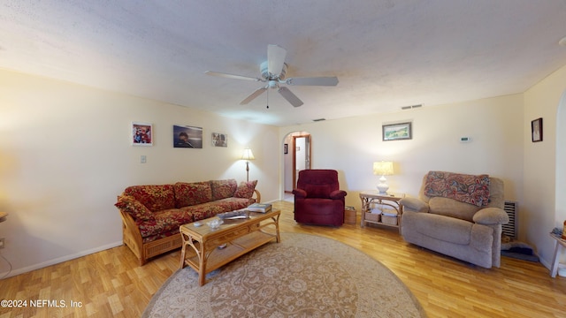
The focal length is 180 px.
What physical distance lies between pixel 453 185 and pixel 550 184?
83cm

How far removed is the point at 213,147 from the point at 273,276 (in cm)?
288

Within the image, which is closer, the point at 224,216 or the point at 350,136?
the point at 224,216

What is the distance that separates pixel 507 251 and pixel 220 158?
4816mm

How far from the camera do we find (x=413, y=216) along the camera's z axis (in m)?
2.54

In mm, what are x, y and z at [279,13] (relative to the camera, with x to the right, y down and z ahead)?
(-26, -967, 1217)

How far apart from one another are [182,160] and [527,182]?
5410 mm

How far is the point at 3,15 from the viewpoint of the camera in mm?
1233

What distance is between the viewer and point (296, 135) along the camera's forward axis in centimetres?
621

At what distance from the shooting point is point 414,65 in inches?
74.9

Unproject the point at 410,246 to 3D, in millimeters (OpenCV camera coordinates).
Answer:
(1829, 1259, 2619)

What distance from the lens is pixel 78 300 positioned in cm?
164

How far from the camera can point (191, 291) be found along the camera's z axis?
68.1 inches

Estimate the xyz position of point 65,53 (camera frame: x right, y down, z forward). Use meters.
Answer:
(-2.02, -0.98, 1.70)

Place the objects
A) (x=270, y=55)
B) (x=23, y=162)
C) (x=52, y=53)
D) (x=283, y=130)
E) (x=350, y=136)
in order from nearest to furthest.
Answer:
1. (x=270, y=55)
2. (x=52, y=53)
3. (x=23, y=162)
4. (x=350, y=136)
5. (x=283, y=130)

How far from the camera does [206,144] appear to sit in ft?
12.6

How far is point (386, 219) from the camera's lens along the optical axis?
3.17 meters

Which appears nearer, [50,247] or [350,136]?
[50,247]

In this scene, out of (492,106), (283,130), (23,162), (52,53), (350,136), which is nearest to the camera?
(52,53)

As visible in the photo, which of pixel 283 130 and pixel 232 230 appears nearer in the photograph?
pixel 232 230

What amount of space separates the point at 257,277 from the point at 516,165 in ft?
13.2

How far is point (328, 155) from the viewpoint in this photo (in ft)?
14.9

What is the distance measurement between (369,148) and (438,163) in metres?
1.19
